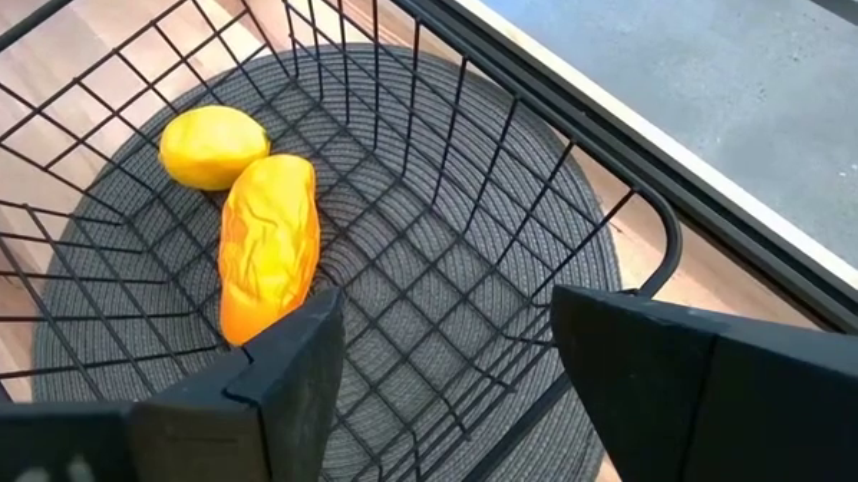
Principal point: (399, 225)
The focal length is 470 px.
(1) Where is the orange toy mango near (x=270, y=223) located with respect to the camera? Answer as x, y, z in centimetres, with axes x right, y down, z forward.
Solution: (-7.6, -0.1, 25.9)
